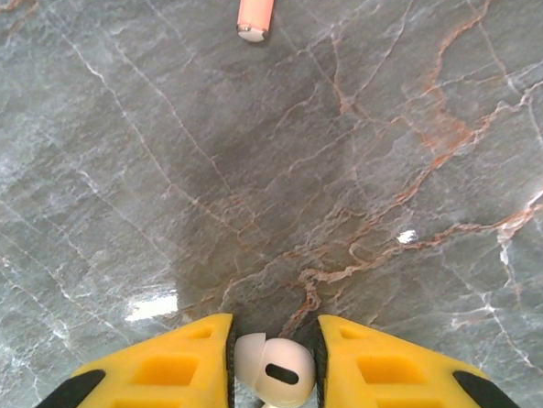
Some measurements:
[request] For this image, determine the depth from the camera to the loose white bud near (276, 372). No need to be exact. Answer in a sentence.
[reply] The estimated depth of the loose white bud near (276, 372) from the camera is 8 centimetres.
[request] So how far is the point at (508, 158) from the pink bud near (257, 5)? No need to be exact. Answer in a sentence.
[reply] As the crow flies, the point at (508, 158) to the pink bud near (257, 5) is 6 centimetres.
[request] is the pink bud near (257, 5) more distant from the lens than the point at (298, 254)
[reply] No.
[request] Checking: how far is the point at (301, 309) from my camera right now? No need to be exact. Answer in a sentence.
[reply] The range from the camera to the point at (301, 309) is 9 centimetres.
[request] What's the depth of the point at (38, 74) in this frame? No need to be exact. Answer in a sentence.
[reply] The range from the camera to the point at (38, 74) is 8 centimetres.
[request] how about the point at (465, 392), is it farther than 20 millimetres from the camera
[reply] Yes.
